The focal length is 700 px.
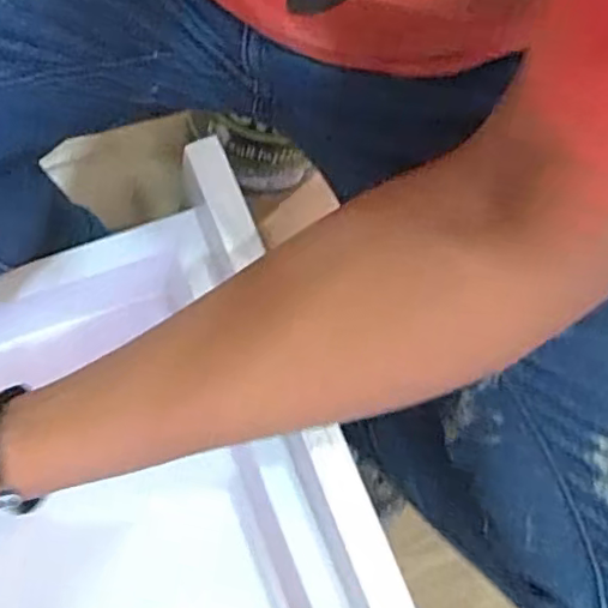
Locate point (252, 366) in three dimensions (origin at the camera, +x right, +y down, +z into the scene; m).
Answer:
(-0.022, 0.024, 0.267)

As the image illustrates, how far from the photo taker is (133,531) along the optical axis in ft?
1.459

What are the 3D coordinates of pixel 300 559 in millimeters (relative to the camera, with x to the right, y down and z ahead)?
(-6, 141, 389)

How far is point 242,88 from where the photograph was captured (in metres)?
0.392

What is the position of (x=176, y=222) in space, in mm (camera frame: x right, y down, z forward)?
(-81, -50, 425)

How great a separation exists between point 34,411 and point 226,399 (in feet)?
0.282

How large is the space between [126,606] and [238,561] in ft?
0.256

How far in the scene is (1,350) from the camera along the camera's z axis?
464 mm

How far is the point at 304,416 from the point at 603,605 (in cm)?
14.8

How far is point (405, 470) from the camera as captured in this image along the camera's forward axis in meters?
0.436

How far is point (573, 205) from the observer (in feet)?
0.762

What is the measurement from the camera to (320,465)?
0.361m

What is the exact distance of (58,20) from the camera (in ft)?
1.059

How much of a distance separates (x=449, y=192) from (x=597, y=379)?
0.116m

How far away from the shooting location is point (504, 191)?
0.248 meters

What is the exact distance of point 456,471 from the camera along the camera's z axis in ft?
1.247
